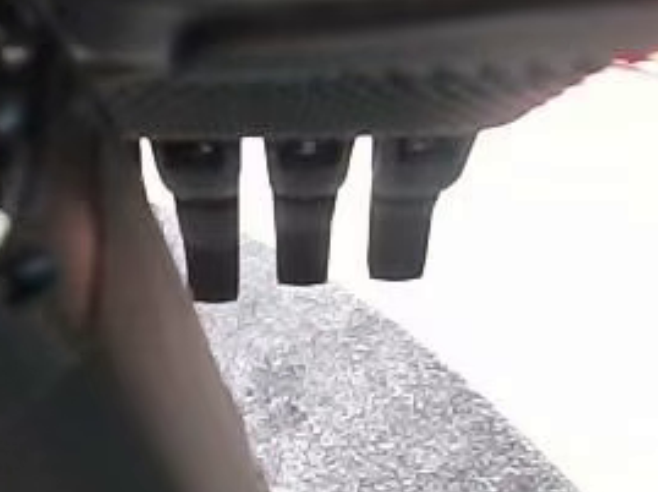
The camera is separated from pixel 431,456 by 48.3 cm.
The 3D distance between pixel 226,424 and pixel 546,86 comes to 4.3 cm.
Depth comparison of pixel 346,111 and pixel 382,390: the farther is pixel 382,390.
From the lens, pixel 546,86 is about 7.2 cm away.
